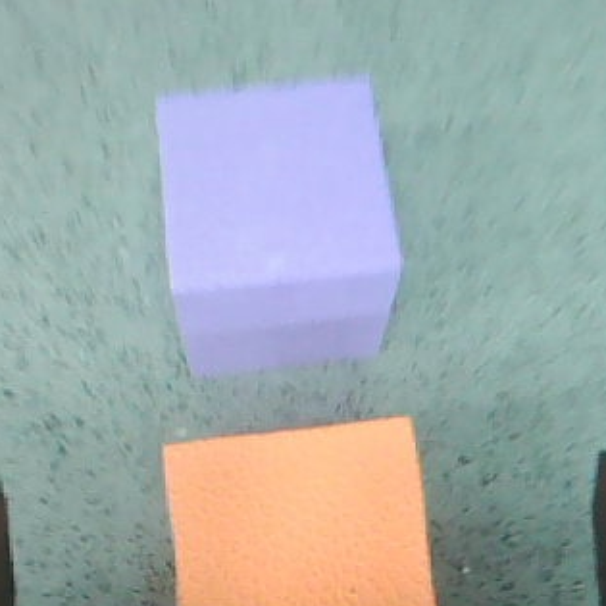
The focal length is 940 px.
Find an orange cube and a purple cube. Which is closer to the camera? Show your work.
Orange cube: at (306, 605), depth: about 20.7 cm
Purple cube: at (285, 262), depth: about 24.5 cm
Compare the depths: 20.7 < 24.5
Closer: orange cube
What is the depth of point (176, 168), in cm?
25.6
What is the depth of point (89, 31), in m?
0.355
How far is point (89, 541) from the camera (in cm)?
27.2
